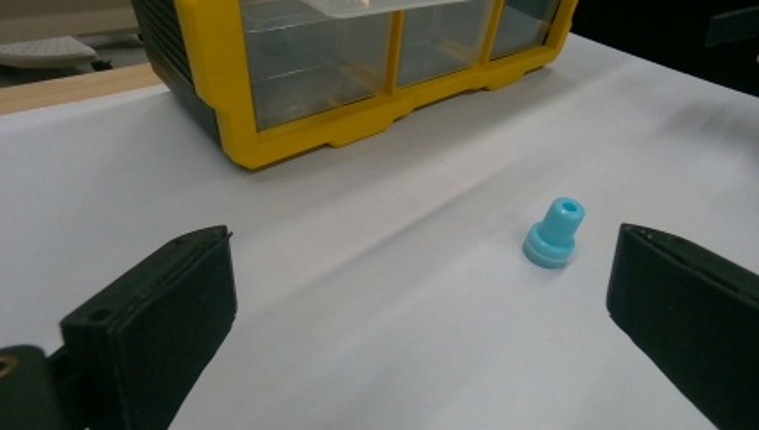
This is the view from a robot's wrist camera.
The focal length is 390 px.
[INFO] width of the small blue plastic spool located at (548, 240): 22 millimetres
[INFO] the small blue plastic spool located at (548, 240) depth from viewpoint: 218 millimetres
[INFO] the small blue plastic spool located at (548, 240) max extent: 40 millimetres
